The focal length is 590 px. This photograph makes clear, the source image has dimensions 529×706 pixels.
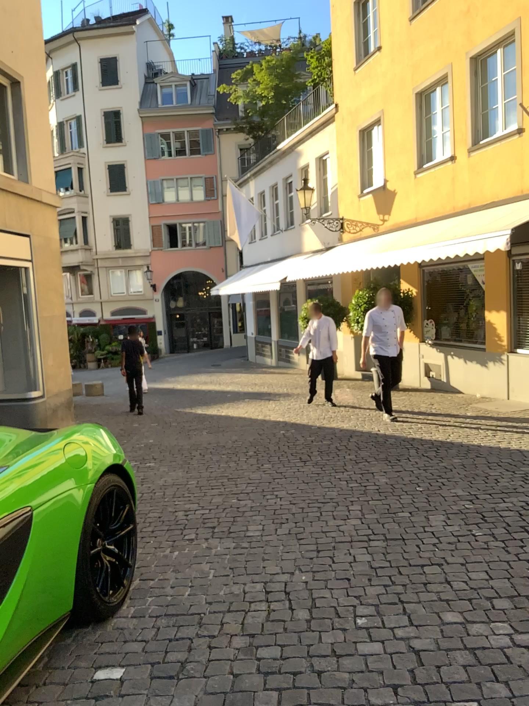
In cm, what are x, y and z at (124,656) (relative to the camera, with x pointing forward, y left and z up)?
(247, 59, -131)

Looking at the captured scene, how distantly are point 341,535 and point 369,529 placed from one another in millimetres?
196

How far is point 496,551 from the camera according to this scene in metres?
3.25

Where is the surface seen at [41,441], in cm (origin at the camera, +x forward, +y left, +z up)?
(267, 101, -44)

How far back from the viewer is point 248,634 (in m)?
2.57

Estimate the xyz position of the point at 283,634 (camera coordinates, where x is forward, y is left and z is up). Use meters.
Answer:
(2.54, -0.09, -1.25)

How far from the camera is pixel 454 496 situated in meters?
4.22

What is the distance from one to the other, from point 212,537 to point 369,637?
159cm

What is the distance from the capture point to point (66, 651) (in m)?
2.56

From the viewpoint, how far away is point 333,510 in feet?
13.9

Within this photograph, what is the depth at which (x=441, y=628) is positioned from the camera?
2.47m

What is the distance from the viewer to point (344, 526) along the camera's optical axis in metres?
3.86

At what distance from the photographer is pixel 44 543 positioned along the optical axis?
2.34 m

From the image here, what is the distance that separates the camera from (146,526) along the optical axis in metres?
4.15

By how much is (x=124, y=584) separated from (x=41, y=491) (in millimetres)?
951
